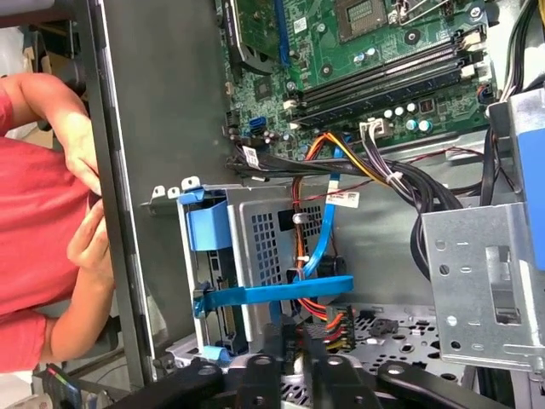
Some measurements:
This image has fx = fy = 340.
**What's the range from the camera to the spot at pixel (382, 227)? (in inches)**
~12.2in

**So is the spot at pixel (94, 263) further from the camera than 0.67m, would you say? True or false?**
false

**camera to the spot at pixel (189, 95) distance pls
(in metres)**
~0.328m

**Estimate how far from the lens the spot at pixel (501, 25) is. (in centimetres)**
~23.9cm

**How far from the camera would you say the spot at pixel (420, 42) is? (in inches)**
~10.3in

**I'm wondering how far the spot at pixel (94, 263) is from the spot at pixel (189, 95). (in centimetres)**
~31.7cm

